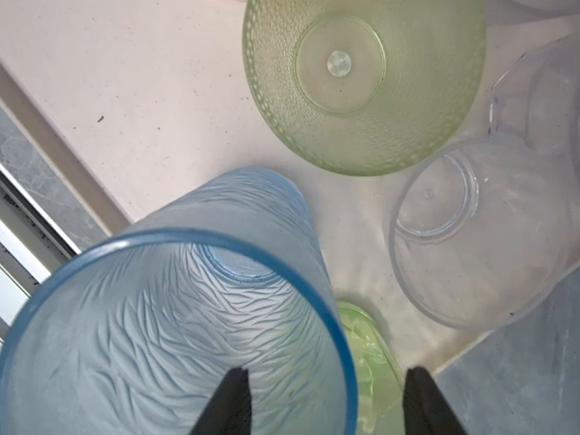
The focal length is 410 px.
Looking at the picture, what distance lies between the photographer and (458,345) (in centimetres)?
25.2

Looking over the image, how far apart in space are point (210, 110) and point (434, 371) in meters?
0.191

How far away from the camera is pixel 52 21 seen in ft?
0.698

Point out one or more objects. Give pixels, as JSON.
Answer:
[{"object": "pale green glass", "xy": [364, 38]}, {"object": "tall blue glass", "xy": [170, 346]}]

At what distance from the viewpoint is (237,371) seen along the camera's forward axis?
9.8 cm

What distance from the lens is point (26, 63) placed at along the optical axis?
21.9cm

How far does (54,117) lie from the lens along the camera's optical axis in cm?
22.7

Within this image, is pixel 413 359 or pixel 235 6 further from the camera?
pixel 413 359

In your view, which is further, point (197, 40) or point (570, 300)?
point (570, 300)

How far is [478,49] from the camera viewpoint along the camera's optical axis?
0.382 feet

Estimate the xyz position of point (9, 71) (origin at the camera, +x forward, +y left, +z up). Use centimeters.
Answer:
(22.0, 14.4, 7.3)

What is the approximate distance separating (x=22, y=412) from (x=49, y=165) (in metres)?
0.149

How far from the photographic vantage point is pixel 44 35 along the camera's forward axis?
215 millimetres

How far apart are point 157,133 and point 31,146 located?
0.226 ft

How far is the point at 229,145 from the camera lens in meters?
0.226

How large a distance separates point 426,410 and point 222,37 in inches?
7.49

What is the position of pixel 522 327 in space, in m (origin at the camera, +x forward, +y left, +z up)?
(0.253, -0.147, -0.064)

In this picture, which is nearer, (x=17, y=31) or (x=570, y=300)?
(x=17, y=31)
